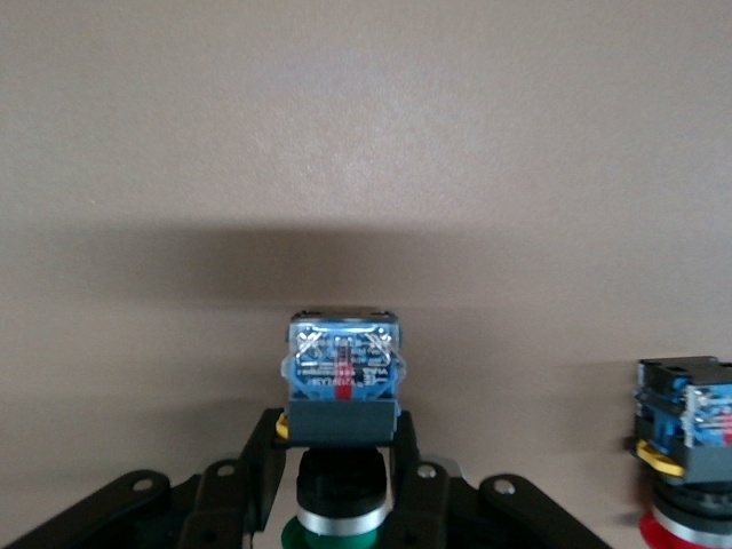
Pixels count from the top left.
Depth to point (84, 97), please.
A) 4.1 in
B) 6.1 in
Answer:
B) 6.1 in
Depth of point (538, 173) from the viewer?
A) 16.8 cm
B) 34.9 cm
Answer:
A) 16.8 cm
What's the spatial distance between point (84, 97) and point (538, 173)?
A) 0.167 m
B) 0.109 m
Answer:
A) 0.167 m
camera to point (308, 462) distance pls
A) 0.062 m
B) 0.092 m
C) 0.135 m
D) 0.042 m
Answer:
C) 0.135 m
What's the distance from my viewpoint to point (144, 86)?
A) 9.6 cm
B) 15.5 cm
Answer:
B) 15.5 cm
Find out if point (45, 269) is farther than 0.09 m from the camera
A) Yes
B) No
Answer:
A) Yes
